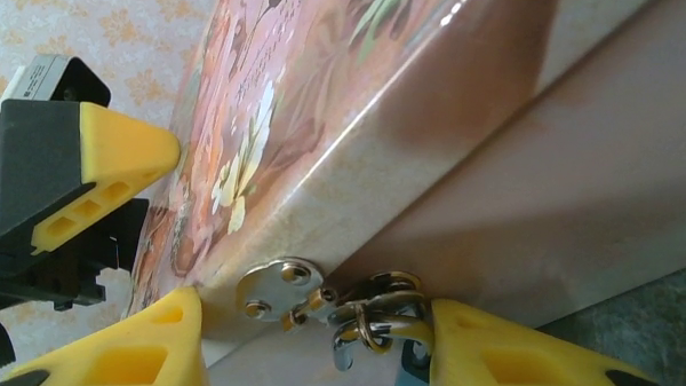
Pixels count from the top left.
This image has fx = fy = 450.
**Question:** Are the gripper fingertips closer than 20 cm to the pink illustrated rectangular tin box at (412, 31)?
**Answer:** Yes.

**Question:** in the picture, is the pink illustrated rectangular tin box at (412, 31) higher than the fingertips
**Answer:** Yes.

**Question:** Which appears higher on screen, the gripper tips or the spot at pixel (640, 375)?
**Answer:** The gripper tips.

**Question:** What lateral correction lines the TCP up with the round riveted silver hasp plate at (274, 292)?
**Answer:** Left by 10 mm.

